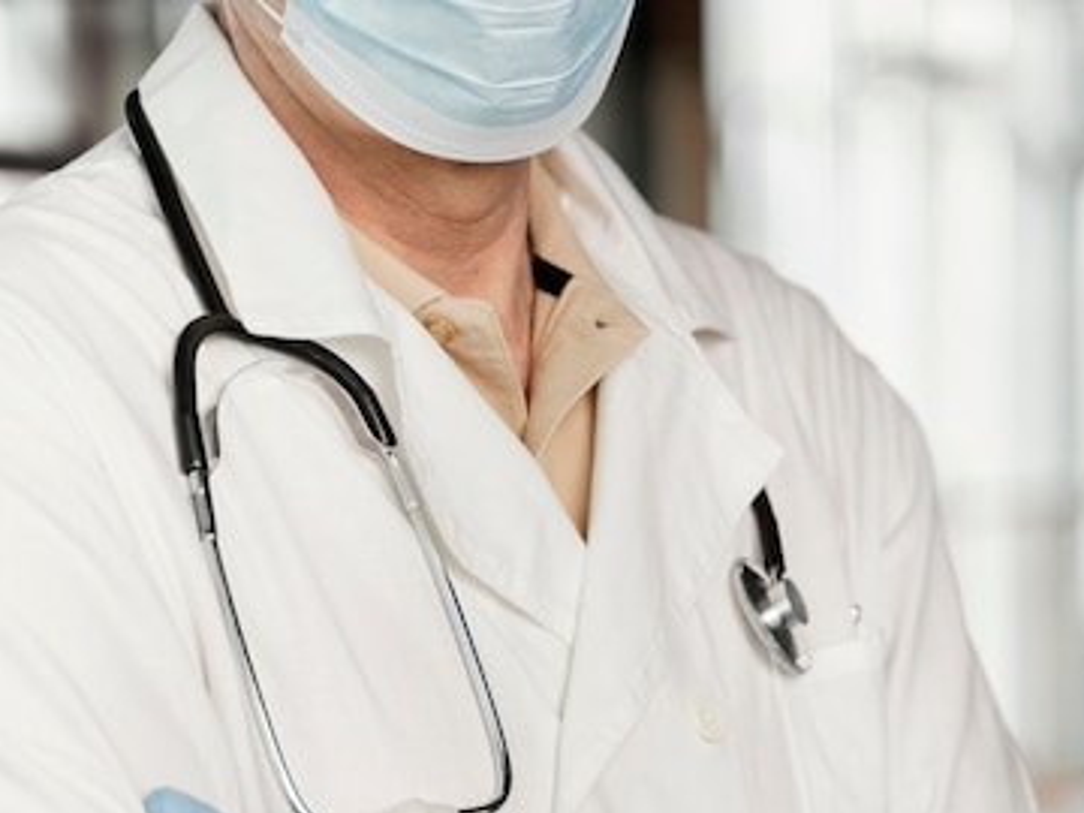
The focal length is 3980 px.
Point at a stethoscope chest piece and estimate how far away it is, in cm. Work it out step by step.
Location: (775, 615)
Opposite edges: (742, 558), (802, 669)
Apparent size = sqrt((802 - 742)^2 + (669 - 558)^2) = 126 px
Real size ≈ 5.1 cm
Distance from the camera = focal length * real size / apparent size = 3980 * 5.1 / 126 = 161.1 cm
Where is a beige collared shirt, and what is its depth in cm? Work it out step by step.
Location: (555, 341)
Opposite edges: (350, 227), (588, 528)
Apparent size = sqrt((588 - 350)^2 + (528 - 227)^2) = 384 px
Real size ≈ 15.4 cm
Distance from the camera = focal length * real size / apparent size = 3980 * 15.4 / 384 = 159.6 cm
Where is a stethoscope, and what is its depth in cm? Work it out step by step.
Location: (200, 459)
Opposite edges: (127, 121), (802, 669)
Apparent size = sqrt((802 - 127)^2 + (669 - 121)^2) = 869 px
Real size ≈ 32.6 cm
Distance from the camera = focal length * real size / apparent size = 3980 * 32.6 / 869 = 149.3 cm
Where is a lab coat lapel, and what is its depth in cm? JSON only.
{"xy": [654, 537], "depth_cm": 156.8}
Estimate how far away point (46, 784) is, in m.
1.34
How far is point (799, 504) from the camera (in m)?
1.65
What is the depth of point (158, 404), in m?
1.43
